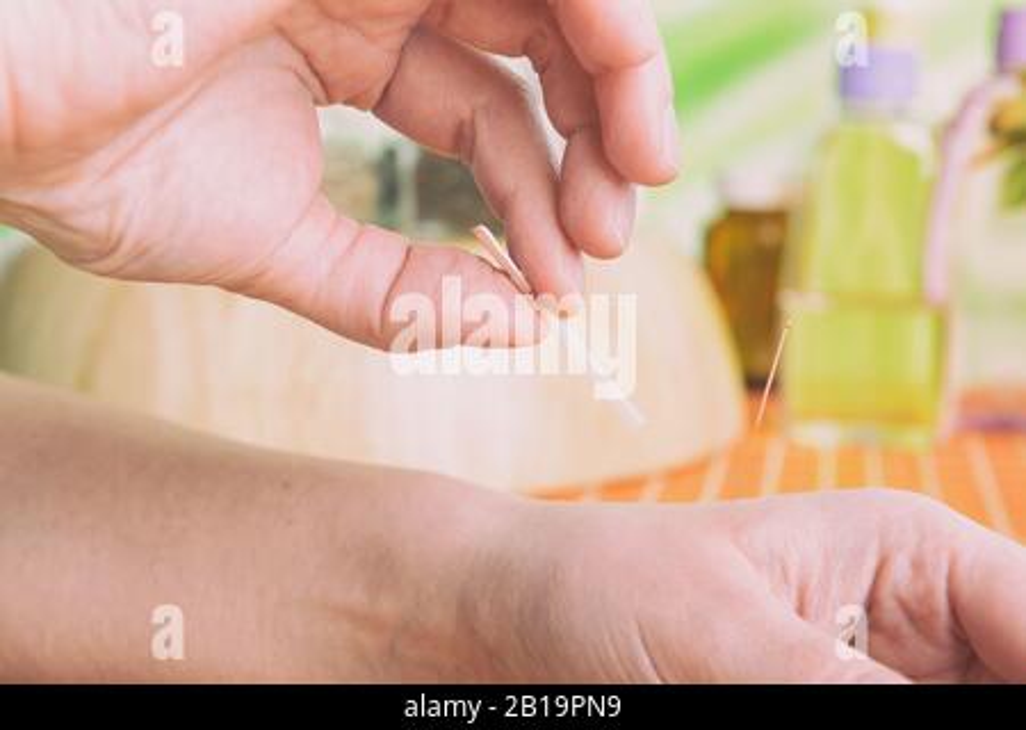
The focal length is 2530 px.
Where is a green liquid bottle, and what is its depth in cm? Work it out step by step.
Pixel: (867, 272)
Endpoints: (858, 441), (876, 49)
Apparent span = √((876 − 858)² + (441 − 49)²) = 392 px
True span ≈ 13.9 cm
Distance from the camera = focal length × true span ÷ apparent span = 2530 × 13.9 ÷ 392 = 89.7 cm
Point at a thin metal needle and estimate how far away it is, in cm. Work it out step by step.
Pixel: (771, 375)
Endpoints: (758, 430), (790, 322)
Apparent span = √((790 − 758)² + (430 − 322)²) = 113 px
True span ≈ 2.7 cm
Distance from the camera = focal length × true span ÷ apparent span = 2530 × 2.7 ÷ 113 = 60.5 cm
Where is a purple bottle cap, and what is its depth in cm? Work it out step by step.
Pixel: (881, 76)
Endpoints: (842, 85), (917, 69)
Apparent span = √((917 − 842)² + (85 − 69)²) = 77 px
True span ≈ 2.7 cm
Distance from the camera = focal length × true span ÷ apparent span = 2530 × 2.7 ÷ 77 = 88.7 cm
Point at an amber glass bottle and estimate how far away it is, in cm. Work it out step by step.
Pixel: (751, 265)
Endpoints: (748, 174), (751, 386)
Apparent span = √((751 − 748)² + (386 − 174)²) = 212 px
True span ≈ 8.4 cm
Distance from the camera = focal length × true span ÷ apparent span = 2530 × 8.4 ÷ 212 = 100.2 cm
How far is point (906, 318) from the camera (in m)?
0.893
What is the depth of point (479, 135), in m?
0.613
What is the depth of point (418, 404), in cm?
75.8
